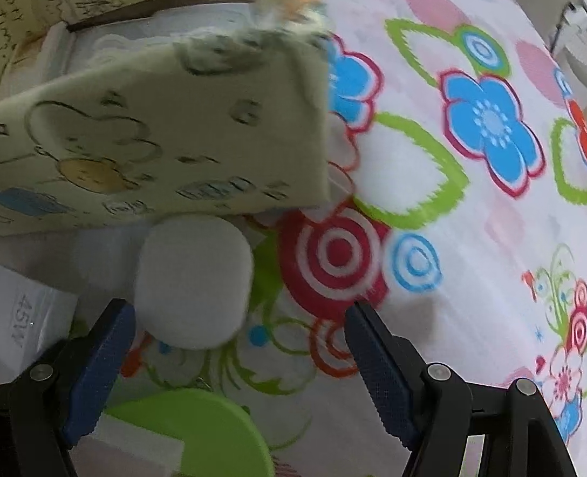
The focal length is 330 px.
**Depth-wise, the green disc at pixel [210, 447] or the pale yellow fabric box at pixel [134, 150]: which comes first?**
pale yellow fabric box

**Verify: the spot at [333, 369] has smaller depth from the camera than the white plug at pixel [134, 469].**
No

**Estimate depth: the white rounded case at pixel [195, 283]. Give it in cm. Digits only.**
12.3

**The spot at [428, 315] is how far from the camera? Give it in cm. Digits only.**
14.0

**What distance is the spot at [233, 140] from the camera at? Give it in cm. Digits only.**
7.3

